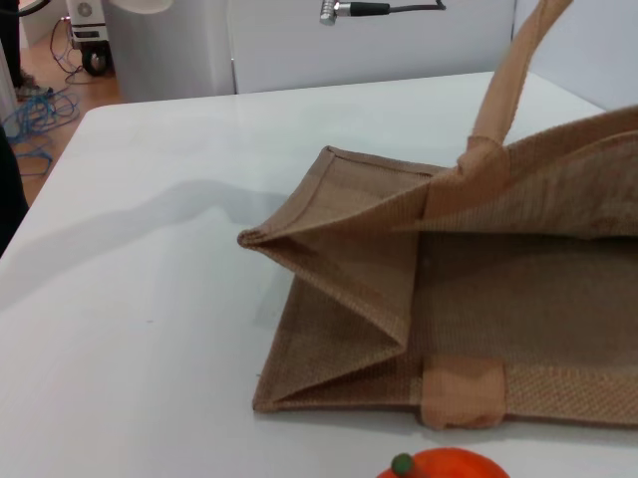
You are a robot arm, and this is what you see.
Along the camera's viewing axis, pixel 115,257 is 46.5 centimetres out.
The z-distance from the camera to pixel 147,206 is 53.6 centimetres.
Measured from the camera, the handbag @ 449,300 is 39.2 centimetres away.
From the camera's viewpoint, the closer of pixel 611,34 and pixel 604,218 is pixel 604,218.
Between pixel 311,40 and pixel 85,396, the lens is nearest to pixel 85,396.
